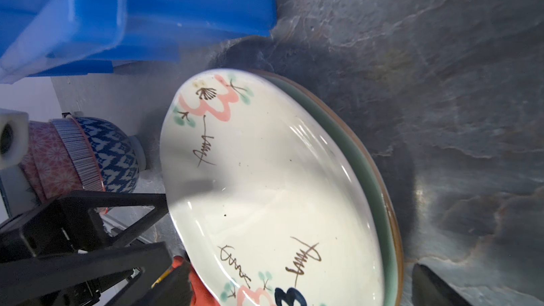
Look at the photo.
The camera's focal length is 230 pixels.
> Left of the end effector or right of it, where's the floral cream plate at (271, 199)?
Left.
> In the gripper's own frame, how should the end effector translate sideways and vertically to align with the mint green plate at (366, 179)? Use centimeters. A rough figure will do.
Right: 3 centimeters / up: 3 centimeters.
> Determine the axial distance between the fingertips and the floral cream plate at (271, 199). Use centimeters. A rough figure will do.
7 centimeters.
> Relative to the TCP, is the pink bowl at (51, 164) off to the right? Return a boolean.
False
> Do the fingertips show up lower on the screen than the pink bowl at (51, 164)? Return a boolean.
True.
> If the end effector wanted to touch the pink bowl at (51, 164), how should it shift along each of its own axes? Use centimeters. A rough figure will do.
Left: 24 centimeters / down: 2 centimeters / forward: 13 centimeters.
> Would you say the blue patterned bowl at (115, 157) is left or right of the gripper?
Left.
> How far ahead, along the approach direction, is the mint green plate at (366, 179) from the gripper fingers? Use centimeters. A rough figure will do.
2 centimeters.
